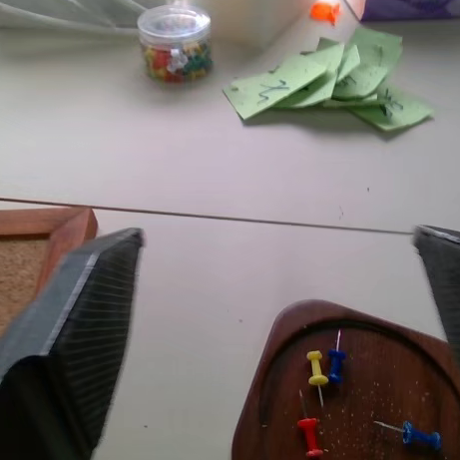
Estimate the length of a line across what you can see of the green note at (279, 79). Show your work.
Actual size ~ 7.7 cm
Edges: (232, 104), (315, 62)
Apparent size = sqrt((315 - 232)**2 + (104 - 62)**2) = 93 px
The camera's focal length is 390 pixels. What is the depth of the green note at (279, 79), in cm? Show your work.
Distance = focal length * actual size / apparent size = 390 * 7.7 / 93 = 32.3 cm
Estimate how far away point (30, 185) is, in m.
0.237
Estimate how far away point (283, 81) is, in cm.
31.0
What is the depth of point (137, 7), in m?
0.359
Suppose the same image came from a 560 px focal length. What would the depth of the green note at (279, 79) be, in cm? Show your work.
Distance = focal length * actual size / apparent size = 560 * 7.7 / 93 = 46.4 cm
